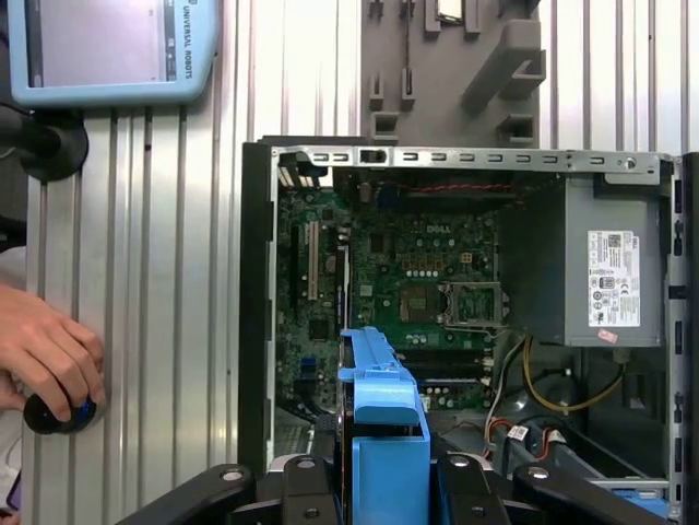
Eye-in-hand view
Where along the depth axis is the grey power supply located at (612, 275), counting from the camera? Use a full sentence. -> The grey power supply located at (612, 275) lies at roughly 13.7 in from the camera.
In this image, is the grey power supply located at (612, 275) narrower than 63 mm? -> no
